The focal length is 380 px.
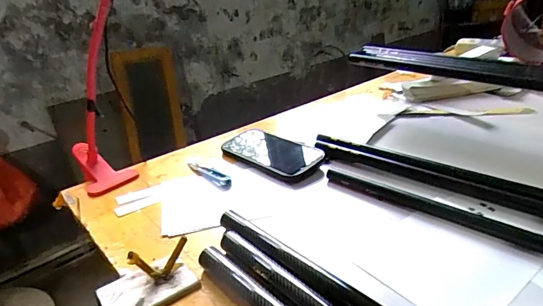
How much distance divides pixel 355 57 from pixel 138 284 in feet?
1.754

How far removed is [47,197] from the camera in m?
1.477

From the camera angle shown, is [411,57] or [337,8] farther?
[337,8]

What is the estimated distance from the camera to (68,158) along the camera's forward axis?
141.1cm

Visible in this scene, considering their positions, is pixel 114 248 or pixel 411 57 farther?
pixel 411 57

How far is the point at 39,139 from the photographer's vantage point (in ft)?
4.444

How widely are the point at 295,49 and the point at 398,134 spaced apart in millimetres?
1386

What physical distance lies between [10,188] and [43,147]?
196 millimetres

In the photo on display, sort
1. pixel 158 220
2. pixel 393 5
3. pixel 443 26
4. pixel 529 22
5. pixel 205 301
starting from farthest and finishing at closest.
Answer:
pixel 443 26, pixel 393 5, pixel 529 22, pixel 158 220, pixel 205 301

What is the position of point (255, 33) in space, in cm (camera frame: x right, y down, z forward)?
(-7.4, -56.0, 178.1)

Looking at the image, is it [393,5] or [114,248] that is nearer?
[114,248]

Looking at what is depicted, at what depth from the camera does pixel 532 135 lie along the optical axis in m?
0.599

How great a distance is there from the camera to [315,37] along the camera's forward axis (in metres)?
2.100

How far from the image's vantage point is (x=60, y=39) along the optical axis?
1.326 m

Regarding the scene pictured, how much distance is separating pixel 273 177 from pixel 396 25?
2.198 meters

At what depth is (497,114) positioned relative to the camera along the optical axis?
0.683m

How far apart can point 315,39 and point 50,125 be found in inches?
54.09

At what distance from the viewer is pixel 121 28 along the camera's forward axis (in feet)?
4.694

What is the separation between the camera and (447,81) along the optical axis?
77.1 cm

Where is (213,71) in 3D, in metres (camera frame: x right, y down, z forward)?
(-0.263, -0.369, 1.728)

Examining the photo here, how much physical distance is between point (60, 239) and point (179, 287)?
4.724ft

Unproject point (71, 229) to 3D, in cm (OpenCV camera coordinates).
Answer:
(-80.8, 30.9, 153.7)

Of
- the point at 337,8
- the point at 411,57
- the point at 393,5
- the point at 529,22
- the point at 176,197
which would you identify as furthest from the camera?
the point at 393,5
